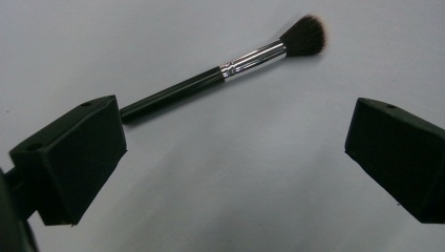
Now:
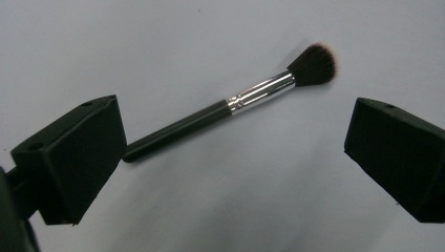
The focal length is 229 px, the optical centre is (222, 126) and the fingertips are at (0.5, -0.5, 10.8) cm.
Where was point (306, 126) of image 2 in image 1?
[297, 95]
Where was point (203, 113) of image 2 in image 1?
[197, 78]
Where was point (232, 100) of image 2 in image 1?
[225, 66]
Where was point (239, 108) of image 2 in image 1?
[232, 75]
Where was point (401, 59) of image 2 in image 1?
[390, 34]
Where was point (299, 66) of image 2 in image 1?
[291, 37]
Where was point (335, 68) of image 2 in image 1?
[325, 39]
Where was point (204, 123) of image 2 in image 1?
[197, 89]
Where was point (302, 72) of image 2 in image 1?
[294, 44]
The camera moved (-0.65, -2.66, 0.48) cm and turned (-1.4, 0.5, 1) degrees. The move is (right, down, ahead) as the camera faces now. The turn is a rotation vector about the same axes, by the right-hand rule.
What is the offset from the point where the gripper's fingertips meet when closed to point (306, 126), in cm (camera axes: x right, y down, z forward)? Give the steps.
In image 1: (297, 95)
Lens distortion: small
Without the rotation = (297, 95) rotated by (1.4, -0.5, -1) degrees = (294, 88)
Shift in y = 88 - 126 = -38 px
Pixels from centre = 88 - 126 = -38 px
Depth = (focal length * move down - pixels from centre * move ahead) / shift = (229 * (-2.66) - (-38) * 0.48) / (-38) = (-609.14 - (-18.24)) / (-38) = -590.9 / (-38) = 15.5 cm
Right of the camera = (x - centre x) * depth / focal length = (306 - 222) * 15.5 / 229 = 5.7 cm
Down from the camera = (y - centre y) * depth / focal length = (126 - 126) * 15.5 / 229 = 0.0 cm
Offset = (right, down, depth) - fingertips = (5.7, 0.0, 15.5) - (0.5, -0.5, 10.8) = (5.2, 0.5, 4.7) cm
Between the fingers? no
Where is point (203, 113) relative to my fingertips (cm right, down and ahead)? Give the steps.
In image 1: (197, 78)
Lens distortion: small
Without the rotation = (197, 78) rotated by (1.4, -0.5, -1) degrees = (194, 73)
Shift in y = 73 - 113 = -40 px
Pixels from centre = 73 - 126 = -53 px
Depth = (focal length * move down - pixels from centre * move ahead) / shift = (229 * (-2.66) - (-53) * 0.48) / (-40) = (-609.14 - (-25.44)) / (-40) = -583.7 / (-40) = 14.6 cm
Right of the camera = (x - centre x) * depth / focal length = (203 - 222) * 14.6 / 229 = -1.2 cm
Down from the camera = (y - centre y) * depth / focal length = (113 - 126) * 14.6 / 229 = -0.8 cm
Offset = (right, down, depth) - fingertips = (-1.2, -0.8, 14.6) - (0.5, -0.5, 10.8) = (-1.7, -0.3, 3.8) cm
Between the fingers? no
